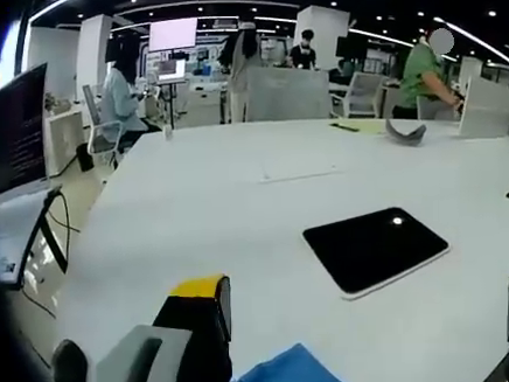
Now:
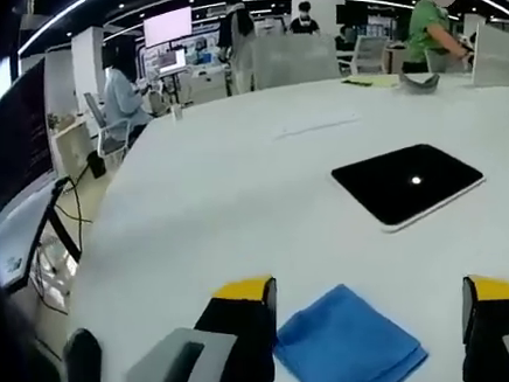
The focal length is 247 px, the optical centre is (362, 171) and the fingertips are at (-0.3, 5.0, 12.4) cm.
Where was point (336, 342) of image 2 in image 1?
out of view
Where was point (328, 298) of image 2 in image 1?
[287, 355]
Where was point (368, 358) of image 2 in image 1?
out of view
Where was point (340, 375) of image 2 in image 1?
out of view
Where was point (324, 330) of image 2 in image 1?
[281, 380]
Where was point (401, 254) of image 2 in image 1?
[356, 322]
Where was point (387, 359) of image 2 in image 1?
out of view
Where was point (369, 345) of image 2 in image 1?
out of view
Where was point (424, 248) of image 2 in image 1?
[378, 318]
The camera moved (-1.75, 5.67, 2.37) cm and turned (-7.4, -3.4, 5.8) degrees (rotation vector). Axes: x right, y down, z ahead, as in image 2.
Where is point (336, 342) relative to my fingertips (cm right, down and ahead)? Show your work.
In image 1: out of view, so can't triangulate
Estimated depth ≈ 16.4 cm
Right of the camera ≈ -2.1 cm
Down from the camera ≈ 13.9 cm
Offset = (right, down, depth) - fingertips = (-2.1, 13.9, 16.4) - (-0.3, 5.0, 12.4) = (-1.8, 8.9, 4.0) cm
Between the fingers? no
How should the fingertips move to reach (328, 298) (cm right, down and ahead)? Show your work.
In image 1: (287, 355)
Lens distortion: too large to triangulate
Estimated depth ≈ 19.8 cm
Right of the camera ≈ -3.0 cm
Down from the camera ≈ 11.3 cm
Offset = (right, down, depth) - fingertips = (-3.0, 11.3, 19.8) - (-0.3, 5.0, 12.4) = (-2.7, 6.3, 7.4) cm
Between the fingers? no
